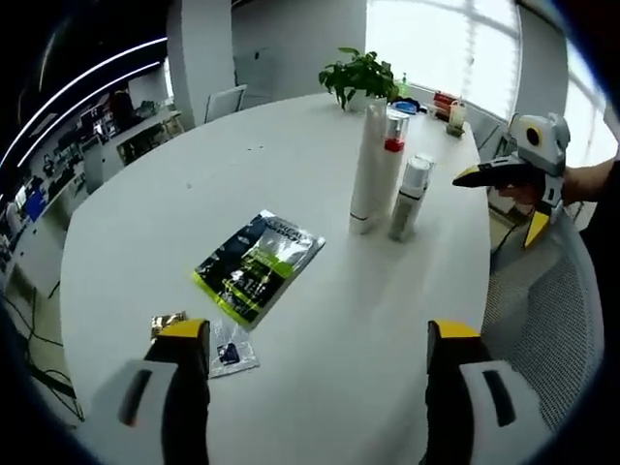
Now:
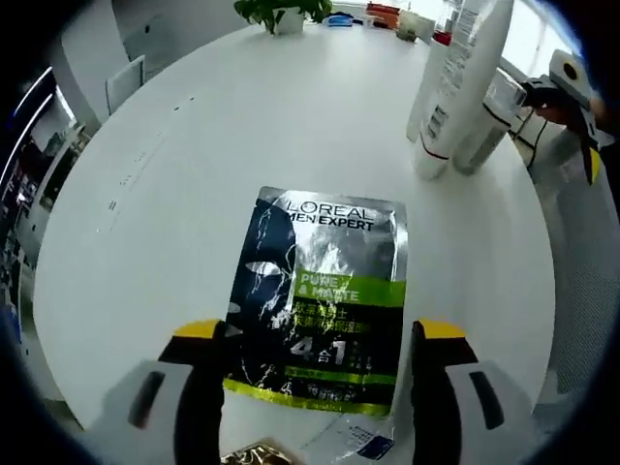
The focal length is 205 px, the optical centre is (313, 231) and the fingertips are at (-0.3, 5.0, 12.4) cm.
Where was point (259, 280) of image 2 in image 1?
[238, 243]
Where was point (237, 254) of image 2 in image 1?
[237, 231]
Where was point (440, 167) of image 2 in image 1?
[365, 226]
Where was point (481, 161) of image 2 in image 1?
[401, 229]
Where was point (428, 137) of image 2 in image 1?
[352, 202]
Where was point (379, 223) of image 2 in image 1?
[304, 242]
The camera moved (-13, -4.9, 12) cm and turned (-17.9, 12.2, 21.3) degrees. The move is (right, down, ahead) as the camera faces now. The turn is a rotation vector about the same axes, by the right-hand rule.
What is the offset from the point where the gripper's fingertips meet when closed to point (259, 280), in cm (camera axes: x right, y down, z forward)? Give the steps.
Same point in image 1: (238, 243)
Lens distortion: small
Corrected for the turn = (238, 243) rotated by (17.9, -12.2, -21.3) degrees = (182, 216)
Shift in x = 182 - 259 = -77 px
Pixels from centre = 182 - 313 = -131 px
Depth = (focal length * move right - pixels from centre * move ahead) / shift = (205 * (-13) - (-131) * 12) / (-77) = (-2665 - (-1572)) / (-77) = -1093 / (-77) = 14.2 cm
Right of the camera ~ -4.0 cm
Down from the camera ~ 3.6 cm
From the fingertips = (right, down, depth) - fingertips = (-4.0, 3.6, 14.2) - (-0.3, 5.0, 12.4) = (-3.7, -1.4, 1.8) cm
If I closed now, would that point be between the fingertips? no
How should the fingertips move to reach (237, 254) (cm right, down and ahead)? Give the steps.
Same point in image 1: (237, 231)
Lens distortion: small
Corrected for the turn = (237, 231) rotated by (17.9, -12.2, -21.3) degrees = (173, 204)
Shift in x = 173 - 237 = -64 px
Pixels from centre = 173 - 313 = -140 px
Depth = (focal length * move right - pixels from centre * move ahead) / shift = (205 * (-13) - (-140) * 12) / (-64) = (-2665 - (-1680)) / (-64) = -985 / (-64) = 15.4 cm
Right of the camera ~ -6.0 cm
Down from the camera ~ 1.8 cm
From the fingertips = (right, down, depth) - fingertips = (-6.0, 1.8, 15.4) - (-0.3, 5.0, 12.4) = (-5.7, -3.2, 3.0) cm
If I closed now, would that point be between the fingertips? no
